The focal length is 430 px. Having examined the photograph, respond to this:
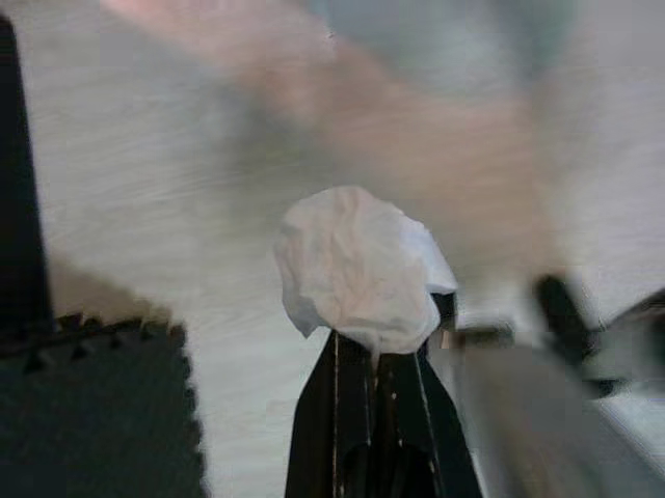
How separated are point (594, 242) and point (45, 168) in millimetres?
852

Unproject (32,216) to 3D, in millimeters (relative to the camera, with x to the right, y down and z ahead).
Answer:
(-489, -52, 679)

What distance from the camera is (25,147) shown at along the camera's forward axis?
26.74 inches

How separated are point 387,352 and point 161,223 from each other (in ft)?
2.11

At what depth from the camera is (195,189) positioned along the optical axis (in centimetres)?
65.6

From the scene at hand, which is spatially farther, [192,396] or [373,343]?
[192,396]

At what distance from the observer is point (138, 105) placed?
67.8 centimetres

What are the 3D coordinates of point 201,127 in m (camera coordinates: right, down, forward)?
(-0.214, -0.192, 0.668)

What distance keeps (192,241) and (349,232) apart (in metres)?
0.60

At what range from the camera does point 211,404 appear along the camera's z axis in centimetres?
64.9

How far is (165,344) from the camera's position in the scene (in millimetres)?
616

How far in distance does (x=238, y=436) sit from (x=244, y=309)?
0.20m

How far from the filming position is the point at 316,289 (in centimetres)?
9.1

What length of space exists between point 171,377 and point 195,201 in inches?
10.31

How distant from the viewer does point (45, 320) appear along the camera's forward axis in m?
0.69

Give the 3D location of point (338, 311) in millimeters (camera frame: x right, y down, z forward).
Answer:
(0, 13, 87)

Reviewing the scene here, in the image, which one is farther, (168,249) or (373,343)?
(168,249)

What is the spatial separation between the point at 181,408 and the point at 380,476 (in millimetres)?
622

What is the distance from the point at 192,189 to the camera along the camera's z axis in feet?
2.15

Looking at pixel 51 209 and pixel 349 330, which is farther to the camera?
pixel 51 209

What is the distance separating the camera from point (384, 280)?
8.7 centimetres
